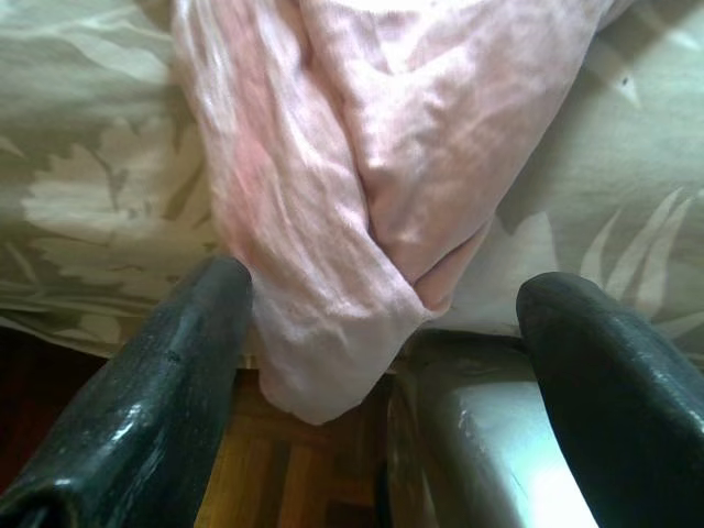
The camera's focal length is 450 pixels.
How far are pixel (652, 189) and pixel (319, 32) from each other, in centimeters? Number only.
12.9
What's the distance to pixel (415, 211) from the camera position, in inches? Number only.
4.2
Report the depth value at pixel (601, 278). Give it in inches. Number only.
6.2
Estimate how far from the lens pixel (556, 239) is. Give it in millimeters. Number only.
156
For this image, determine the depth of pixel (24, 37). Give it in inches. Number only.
6.1
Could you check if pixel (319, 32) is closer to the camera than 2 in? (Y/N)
N
